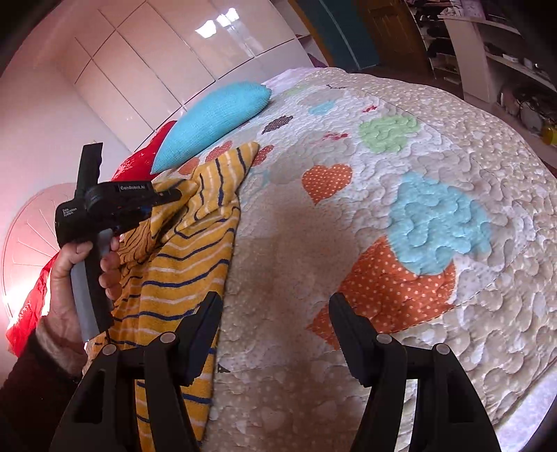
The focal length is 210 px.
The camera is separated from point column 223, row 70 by 58.3 inches.
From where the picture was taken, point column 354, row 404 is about 3.5 inches away.
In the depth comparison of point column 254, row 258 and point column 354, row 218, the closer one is point column 354, row 218.
